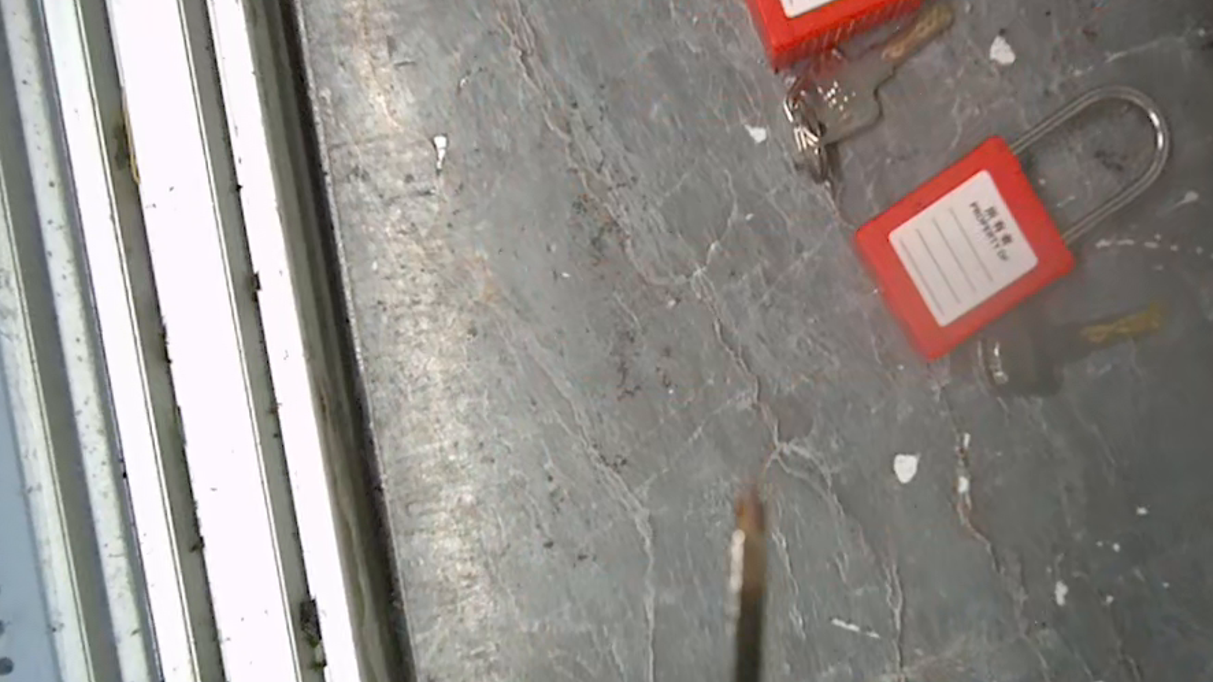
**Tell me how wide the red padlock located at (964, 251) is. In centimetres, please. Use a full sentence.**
Measured across, the red padlock located at (964, 251) comes to 3.9 cm.

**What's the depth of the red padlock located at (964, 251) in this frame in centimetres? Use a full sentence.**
The range from the camera to the red padlock located at (964, 251) is 24.2 cm.

